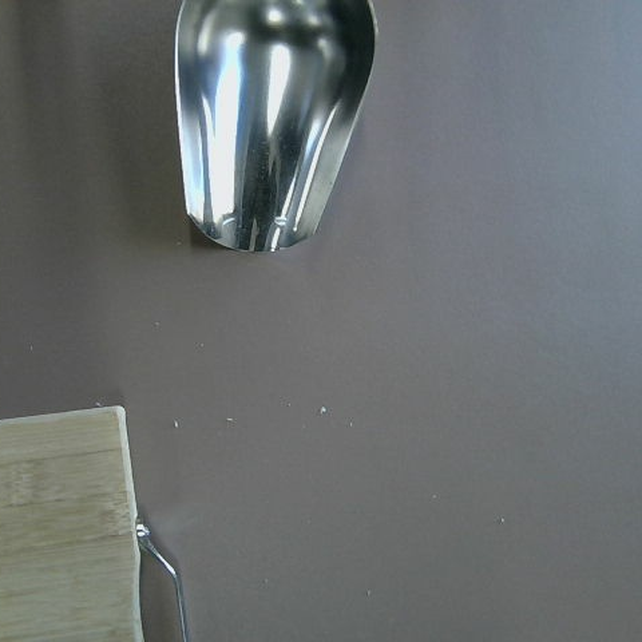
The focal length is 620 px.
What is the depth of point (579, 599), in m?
0.355
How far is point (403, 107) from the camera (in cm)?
34.2
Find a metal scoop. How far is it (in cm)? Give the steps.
Pixel: (274, 72)
Opposite edges: (179, 125), (352, 125)
Size in pixels = 352 - 179 = 173 px
True size ~ 8.6 cm
Distance = focal length * true size / size in pixels = 620 * 8.6 / 173 = 30.8 cm
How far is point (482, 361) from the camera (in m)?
0.348
